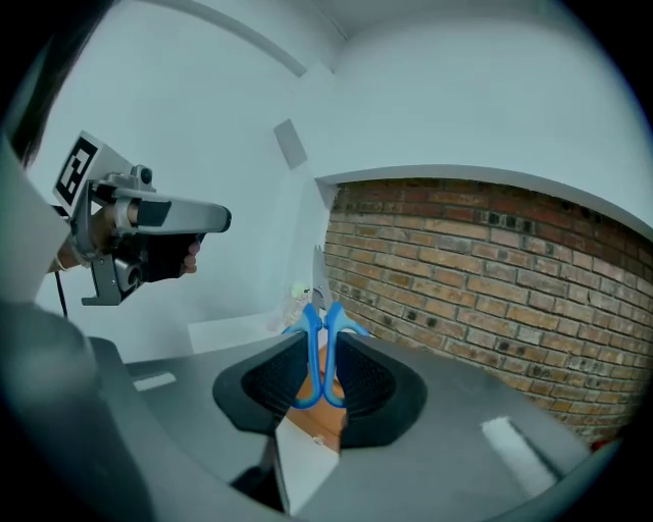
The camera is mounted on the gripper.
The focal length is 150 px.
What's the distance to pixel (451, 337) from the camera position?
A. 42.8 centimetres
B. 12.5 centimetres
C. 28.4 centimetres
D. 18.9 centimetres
A.
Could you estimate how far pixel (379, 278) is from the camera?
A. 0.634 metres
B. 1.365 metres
A.
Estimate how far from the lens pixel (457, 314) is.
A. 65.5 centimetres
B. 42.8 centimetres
B.
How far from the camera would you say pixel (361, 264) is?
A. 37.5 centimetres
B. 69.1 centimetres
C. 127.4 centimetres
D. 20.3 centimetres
B.
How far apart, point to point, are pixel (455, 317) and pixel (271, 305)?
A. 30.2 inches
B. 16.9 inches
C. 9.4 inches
A.
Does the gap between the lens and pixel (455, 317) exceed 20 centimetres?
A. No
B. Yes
B.
